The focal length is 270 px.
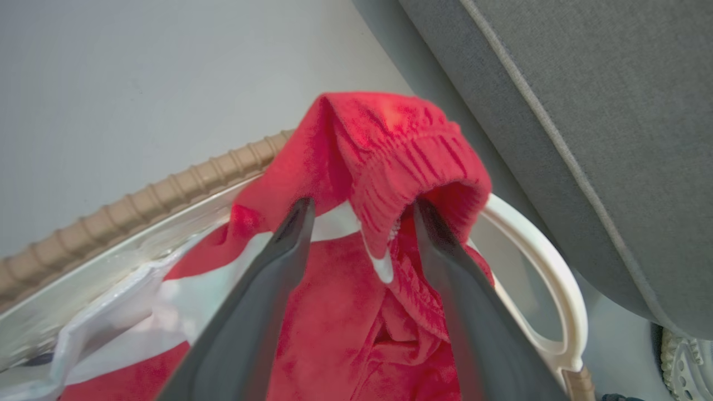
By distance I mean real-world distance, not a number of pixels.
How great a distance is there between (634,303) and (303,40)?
436 millimetres

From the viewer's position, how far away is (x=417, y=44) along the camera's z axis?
36.1cm

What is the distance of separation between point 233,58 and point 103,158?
149 millimetres

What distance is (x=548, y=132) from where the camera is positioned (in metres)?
0.222

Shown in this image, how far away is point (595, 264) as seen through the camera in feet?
0.844

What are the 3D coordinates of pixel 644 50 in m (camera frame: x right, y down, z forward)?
(0.178, -0.099, 0.155)

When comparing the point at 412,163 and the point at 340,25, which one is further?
the point at 340,25

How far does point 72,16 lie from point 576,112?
426mm

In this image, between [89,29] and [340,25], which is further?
[340,25]

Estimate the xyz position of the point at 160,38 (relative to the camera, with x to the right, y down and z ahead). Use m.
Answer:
(-0.184, -0.161, 0.243)

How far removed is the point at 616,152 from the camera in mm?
194

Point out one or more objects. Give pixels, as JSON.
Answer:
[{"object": "gathered red waistband", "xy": [389, 145]}]

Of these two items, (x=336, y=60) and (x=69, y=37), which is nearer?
(x=69, y=37)

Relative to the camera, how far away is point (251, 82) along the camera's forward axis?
272 millimetres

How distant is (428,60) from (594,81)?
0.729ft

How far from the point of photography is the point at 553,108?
0.210m

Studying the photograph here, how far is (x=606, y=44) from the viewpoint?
0.548 ft

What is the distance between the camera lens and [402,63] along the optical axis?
34.9 centimetres
